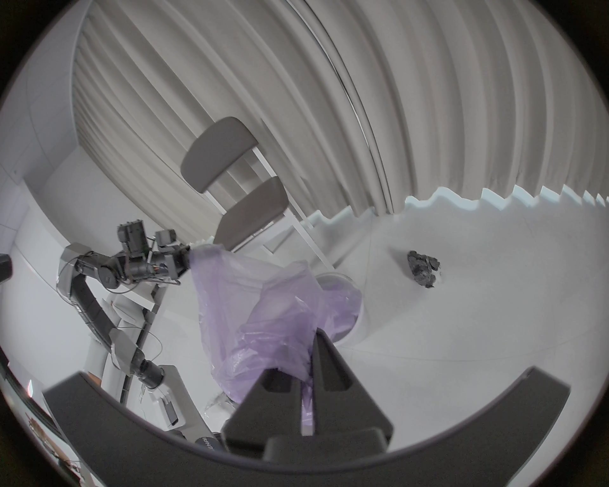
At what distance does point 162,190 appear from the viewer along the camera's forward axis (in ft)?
4.59

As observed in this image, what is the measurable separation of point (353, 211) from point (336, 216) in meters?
0.15

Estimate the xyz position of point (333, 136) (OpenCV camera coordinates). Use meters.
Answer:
(0.124, -0.453, 0.614)

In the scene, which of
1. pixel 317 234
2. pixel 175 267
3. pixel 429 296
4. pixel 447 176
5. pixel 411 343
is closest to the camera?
pixel 175 267

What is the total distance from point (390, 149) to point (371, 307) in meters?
0.63

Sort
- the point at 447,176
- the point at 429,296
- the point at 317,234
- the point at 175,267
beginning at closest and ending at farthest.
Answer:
the point at 175,267
the point at 429,296
the point at 447,176
the point at 317,234

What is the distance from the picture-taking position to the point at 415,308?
50.4cm

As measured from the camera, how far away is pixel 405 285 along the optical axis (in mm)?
573

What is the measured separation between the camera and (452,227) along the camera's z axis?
0.58 m

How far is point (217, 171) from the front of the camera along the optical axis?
0.70 m

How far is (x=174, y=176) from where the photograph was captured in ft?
4.00

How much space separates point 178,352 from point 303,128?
210.8cm

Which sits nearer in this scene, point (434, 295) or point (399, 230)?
point (434, 295)

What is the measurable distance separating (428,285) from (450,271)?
5.72 inches

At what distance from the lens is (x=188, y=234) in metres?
2.01

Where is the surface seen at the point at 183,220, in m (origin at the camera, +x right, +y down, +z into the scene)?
(-1.539, -0.295, 1.789)

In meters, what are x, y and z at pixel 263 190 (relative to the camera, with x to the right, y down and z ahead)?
(-0.178, -0.234, 0.691)

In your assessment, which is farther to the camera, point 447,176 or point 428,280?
point 447,176

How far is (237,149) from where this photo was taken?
0.67 metres

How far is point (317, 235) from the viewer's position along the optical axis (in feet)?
3.34

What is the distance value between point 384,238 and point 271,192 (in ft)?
1.84

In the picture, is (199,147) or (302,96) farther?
(199,147)

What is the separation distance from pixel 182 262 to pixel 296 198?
0.85 meters
